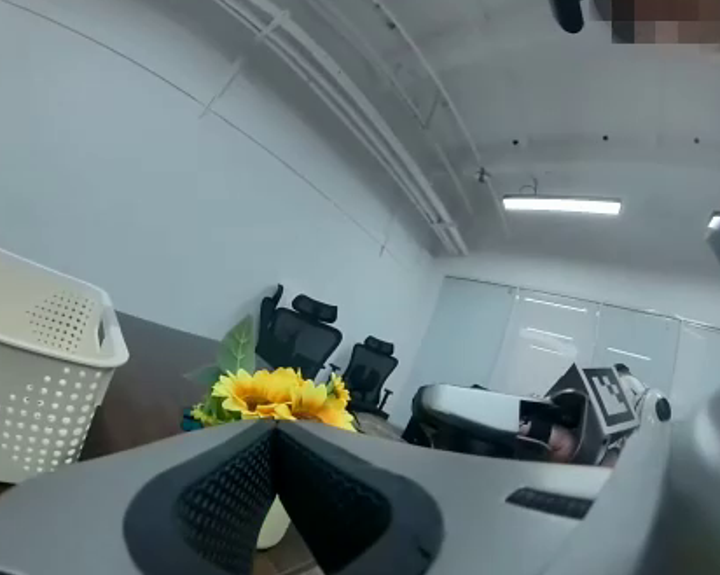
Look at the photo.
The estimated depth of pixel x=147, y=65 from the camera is 1.1 meters.
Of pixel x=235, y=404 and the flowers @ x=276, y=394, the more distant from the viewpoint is the flowers @ x=276, y=394.
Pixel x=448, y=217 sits 3.2 meters from the camera.
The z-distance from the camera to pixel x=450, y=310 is 3.9 meters.
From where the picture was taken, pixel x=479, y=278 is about 3.8 meters away.
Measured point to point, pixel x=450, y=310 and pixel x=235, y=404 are 3.9 meters apart.
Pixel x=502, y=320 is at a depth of 3.5 meters.
